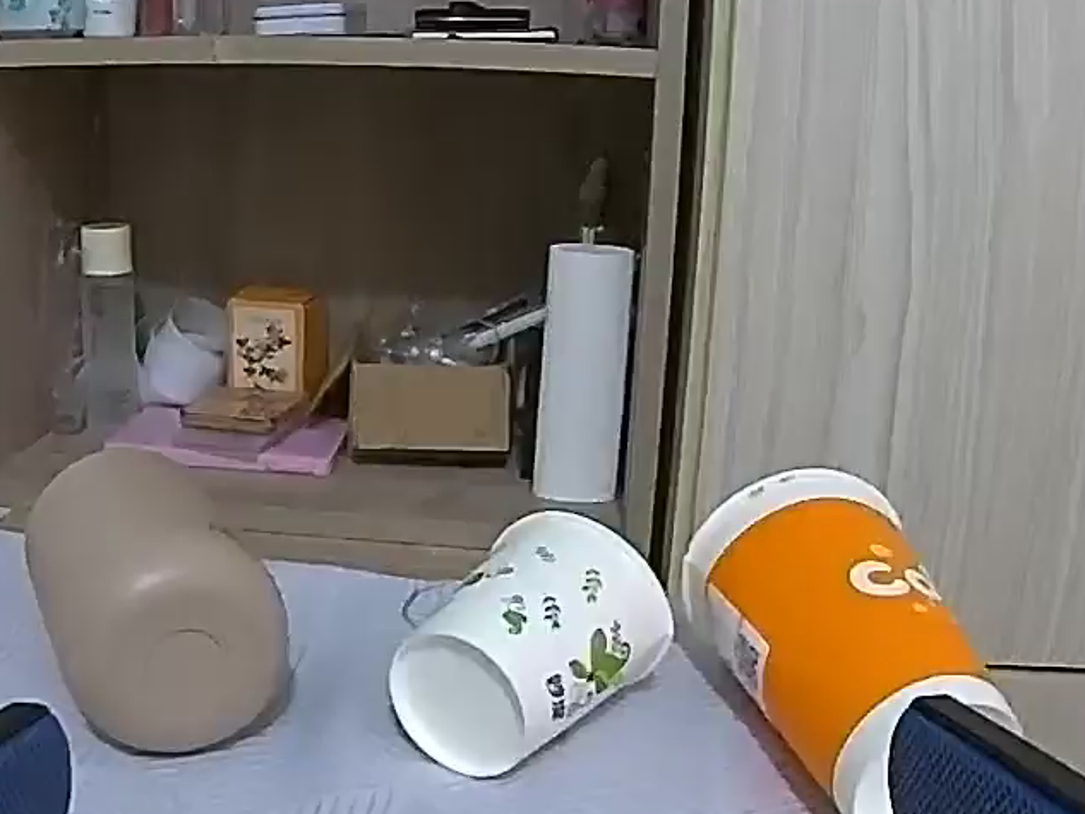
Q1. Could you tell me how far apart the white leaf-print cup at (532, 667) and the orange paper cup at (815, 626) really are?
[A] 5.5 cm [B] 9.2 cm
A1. [B] 9.2 cm

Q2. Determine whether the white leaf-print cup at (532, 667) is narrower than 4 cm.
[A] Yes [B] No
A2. [B] No

